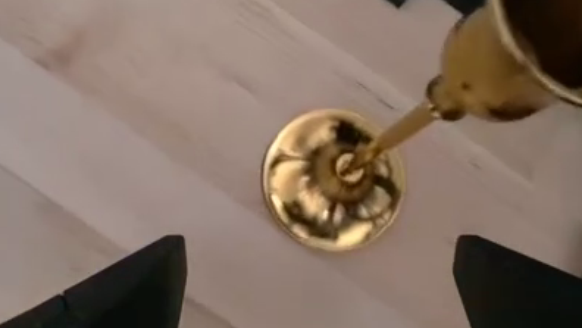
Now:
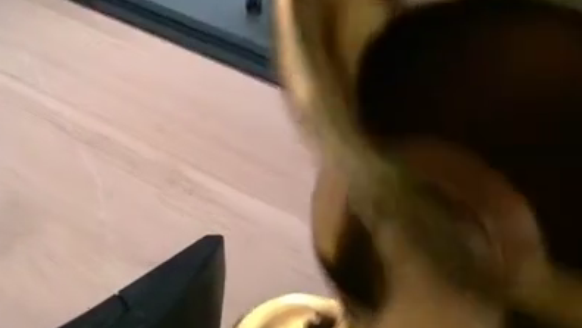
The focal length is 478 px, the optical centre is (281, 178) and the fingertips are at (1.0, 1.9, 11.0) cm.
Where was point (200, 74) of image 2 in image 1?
out of view
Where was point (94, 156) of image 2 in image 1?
out of view
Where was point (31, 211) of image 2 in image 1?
[129, 14]
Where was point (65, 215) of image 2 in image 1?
[156, 21]
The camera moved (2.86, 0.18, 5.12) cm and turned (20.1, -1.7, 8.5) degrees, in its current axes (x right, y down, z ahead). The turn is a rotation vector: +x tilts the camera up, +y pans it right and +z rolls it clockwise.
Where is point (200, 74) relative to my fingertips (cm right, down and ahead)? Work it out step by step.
In image 1: out of view, so can't triangulate
Estimated depth ≈ 23.3 cm
Right of the camera = (x - centre x) * depth / focal length = (200 - 281) * 23.3 / 478 = -3.9 cm
Down from the camera = (y - centre y) * depth / focal length = (74 - 178) * 23.3 / 478 = -5.1 cm
Offset = (right, down, depth) - fingertips = (-3.9, -5.1, 23.3) - (1.0, 1.9, 11.0) = (-4.9, -7.0, 12.3) cm
Between the fingers? no
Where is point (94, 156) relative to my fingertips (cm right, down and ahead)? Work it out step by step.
In image 1: out of view, so can't triangulate
Estimated depth ≈ 20.5 cm
Right of the camera = (x - centre x) * depth / focal length = (94 - 281) * 20.5 / 478 = -8.0 cm
Down from the camera = (y - centre y) * depth / focal length = (156 - 178) * 20.5 / 478 = -0.9 cm
Offset = (right, down, depth) - fingertips = (-8.0, -0.9, 20.5) - (1.0, 1.9, 11.0) = (-9.0, -2.8, 9.5) cm
Between the fingers? no
